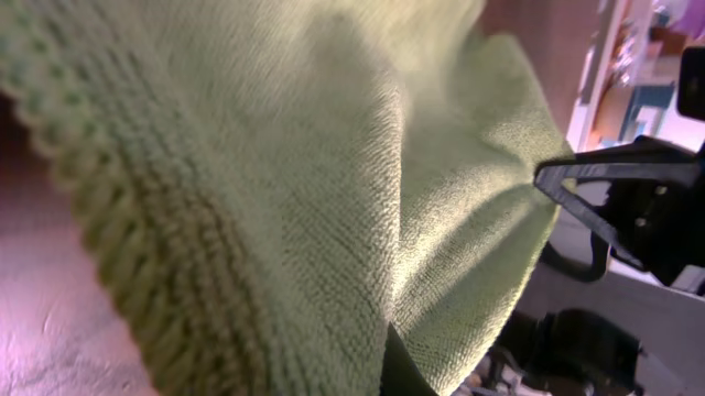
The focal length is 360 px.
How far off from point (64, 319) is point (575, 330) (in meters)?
0.41

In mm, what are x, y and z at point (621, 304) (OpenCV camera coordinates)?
(1985, 788, 2633)

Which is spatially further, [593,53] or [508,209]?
[593,53]

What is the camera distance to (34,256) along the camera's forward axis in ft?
0.32

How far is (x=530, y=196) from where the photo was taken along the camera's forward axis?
0.23m

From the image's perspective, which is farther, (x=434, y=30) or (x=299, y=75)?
(x=434, y=30)

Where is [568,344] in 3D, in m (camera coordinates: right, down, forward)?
(0.206, 0.142, 0.342)

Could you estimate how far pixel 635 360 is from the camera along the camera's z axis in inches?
13.17

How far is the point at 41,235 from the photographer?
3.82 inches

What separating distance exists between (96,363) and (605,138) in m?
1.23

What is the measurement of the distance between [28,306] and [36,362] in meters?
0.02

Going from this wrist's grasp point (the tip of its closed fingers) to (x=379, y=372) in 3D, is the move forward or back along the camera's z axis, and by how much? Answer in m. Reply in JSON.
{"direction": "back", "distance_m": 0.034}

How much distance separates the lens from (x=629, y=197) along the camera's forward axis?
213 mm

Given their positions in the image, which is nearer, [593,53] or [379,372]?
[379,372]

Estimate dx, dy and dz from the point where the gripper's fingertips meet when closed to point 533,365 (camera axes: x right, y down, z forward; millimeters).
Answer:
(181, 135, 262)

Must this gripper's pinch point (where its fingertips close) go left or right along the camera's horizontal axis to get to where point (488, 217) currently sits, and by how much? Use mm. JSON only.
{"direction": "right", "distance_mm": 77}

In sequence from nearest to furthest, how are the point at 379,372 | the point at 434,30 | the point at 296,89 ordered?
the point at 379,372, the point at 296,89, the point at 434,30

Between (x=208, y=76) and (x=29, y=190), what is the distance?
0.06 metres

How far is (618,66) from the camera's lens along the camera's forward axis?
0.96 m

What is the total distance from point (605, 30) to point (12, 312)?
1.16 m

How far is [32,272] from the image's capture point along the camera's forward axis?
0.10 m

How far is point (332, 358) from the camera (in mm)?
66

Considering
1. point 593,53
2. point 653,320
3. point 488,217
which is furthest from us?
point 653,320

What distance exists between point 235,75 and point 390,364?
10.8 centimetres

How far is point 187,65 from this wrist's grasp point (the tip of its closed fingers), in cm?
9.4

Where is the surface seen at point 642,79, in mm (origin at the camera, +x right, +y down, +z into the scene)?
(1084, -448, 1332)

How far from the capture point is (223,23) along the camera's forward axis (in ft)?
0.40
